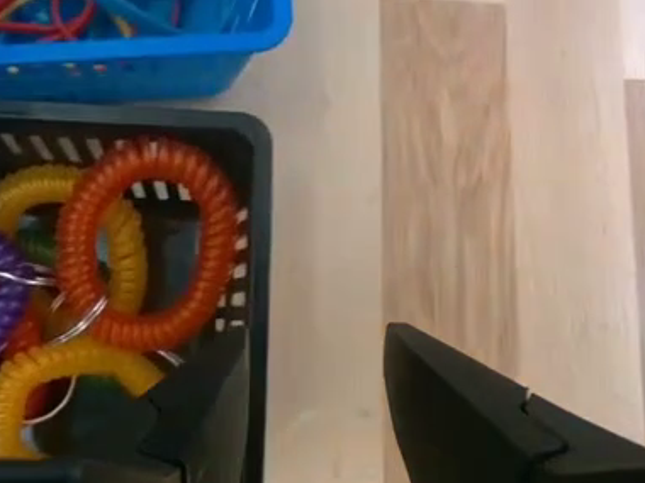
Where does the blue basket near column 7, row 19 sit laterally compared with the fingertips?
=> 9.5 centimeters left
which way to nudge the arm for the black basket near column 0, row 305, left or right
=> Left
Where does the blue basket near column 7, row 19 lie vertically with respect to the gripper's line of approach, according to the wrist camera?
=> 6.6 centimeters up
gripper pushed 5.2 centimeters where it points... still short of the black basket near column 0, row 305? (yes/no)
=> No
